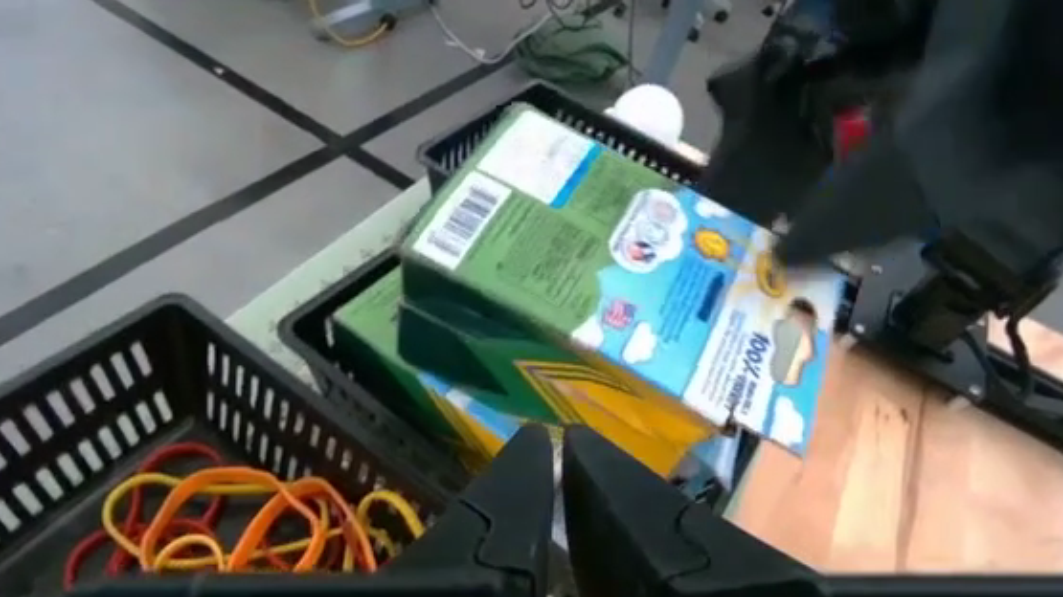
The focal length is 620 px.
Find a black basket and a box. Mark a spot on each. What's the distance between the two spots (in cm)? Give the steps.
Black basket: pixel (0, 477), depth ~ 18.2 cm
Box: pixel (604, 305), depth ~ 16.8 cm
Gap in the image plane ~ 18.4 cm
Depth gap = 18.2 - 16.8 = 1.4 cm
Total distance = sqrt(gap in the image plane**2 + depth gap**2) = sqrt(18.4**2 + 1.4**2) = 18.5 cm
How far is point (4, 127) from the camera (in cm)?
175.8
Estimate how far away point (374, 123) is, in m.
2.094
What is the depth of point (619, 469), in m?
0.084
